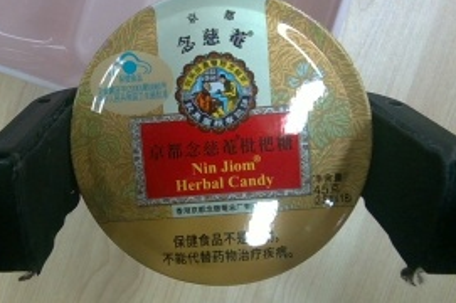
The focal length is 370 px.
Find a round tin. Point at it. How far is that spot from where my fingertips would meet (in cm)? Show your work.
Where the fingertips would meet: at (211, 125), depth ≈ 11.4 cm
Round tin: at (221, 128), depth ≈ 8.2 cm
Forward = object depth - fingertip depth = 8.2 - 11.4 = -3.2 cm
Right of the fingertips ≈ 0.0 cm
Down from the fingertips ≈ -0.1 cm
Total distance = √(forward² + right² + down²) = √((-3.2)² + 0.0² + (-0.1)²) = 3.2 cm
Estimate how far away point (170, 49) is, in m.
0.081
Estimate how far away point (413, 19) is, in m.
0.245
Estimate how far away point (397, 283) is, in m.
0.252
